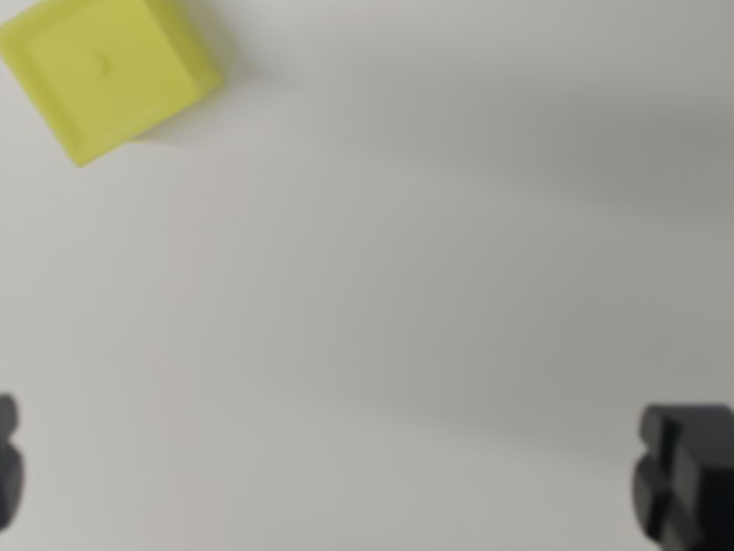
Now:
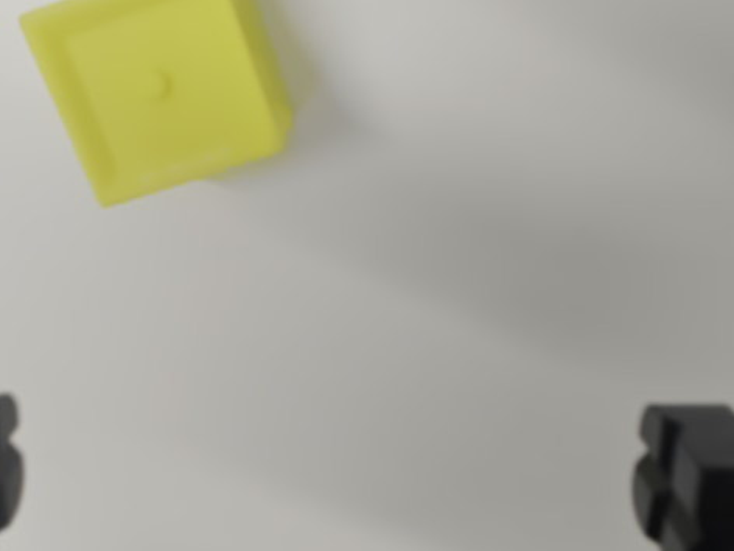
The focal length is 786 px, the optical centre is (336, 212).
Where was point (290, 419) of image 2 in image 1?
[274, 329]
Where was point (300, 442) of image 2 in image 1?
[286, 347]
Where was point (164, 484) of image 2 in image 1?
[184, 401]
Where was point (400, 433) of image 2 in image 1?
[365, 325]
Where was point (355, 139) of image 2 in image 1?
[277, 88]
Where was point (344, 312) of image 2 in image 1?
[298, 232]
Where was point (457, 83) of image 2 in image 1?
[348, 27]
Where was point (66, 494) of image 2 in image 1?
[108, 422]
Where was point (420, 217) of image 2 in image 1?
[342, 142]
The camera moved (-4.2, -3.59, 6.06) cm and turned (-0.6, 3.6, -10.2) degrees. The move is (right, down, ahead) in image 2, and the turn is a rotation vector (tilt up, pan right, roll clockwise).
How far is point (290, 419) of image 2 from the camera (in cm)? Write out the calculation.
In image 1: (274, 329)
Lens distortion: small
With the camera's turn undone = (274, 329) rotated by (0.6, -3.6, 10.2) degrees = (205, 304)
Disparity in y = 304 - 419 = -115 px
Pixels from centre = 304 - 212 = 92 px
Depth = (focal length · move down - pixels from centre · move ahead) / disparity = (786 · (-3.59) - 92 · 6.06) / (-115) = (-2821.74 - 557.52) / (-115) = -3379.26 / (-115) = 29.4 cm
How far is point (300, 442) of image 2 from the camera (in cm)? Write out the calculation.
In image 1: (286, 347)
Lens distortion: small
With the camera's turn undone = (286, 347) rotated by (0.6, -3.6, 10.2) degrees = (214, 324)
Disparity in y = 324 - 442 = -118 px
Pixels from centre = 324 - 212 = 112 px
Depth = (focal length · move down - pixels from centre · move ahead) / disparity = (786 · (-3.59) - 112 · 6.06) / (-118) = (-2821.74 - 678.72) / (-118) = -3500.46 / (-118) = 29.7 cm
